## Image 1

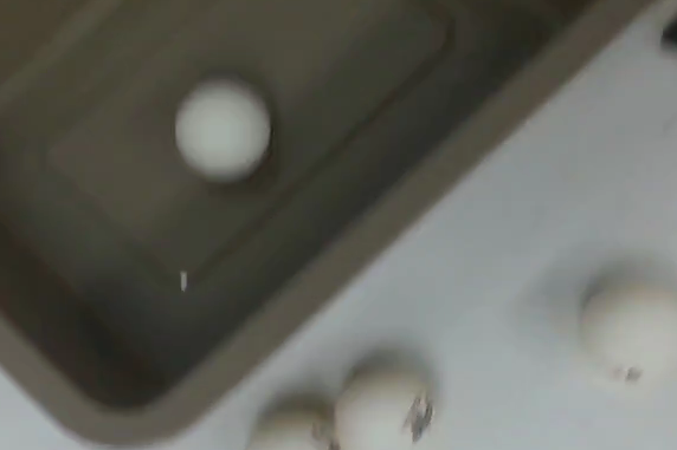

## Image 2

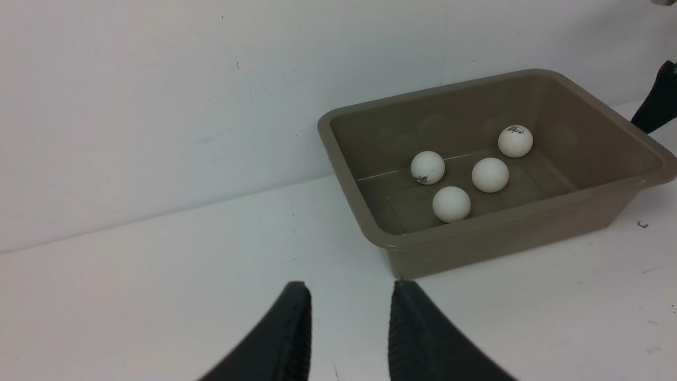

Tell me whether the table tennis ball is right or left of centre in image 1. left
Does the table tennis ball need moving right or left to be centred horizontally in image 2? left
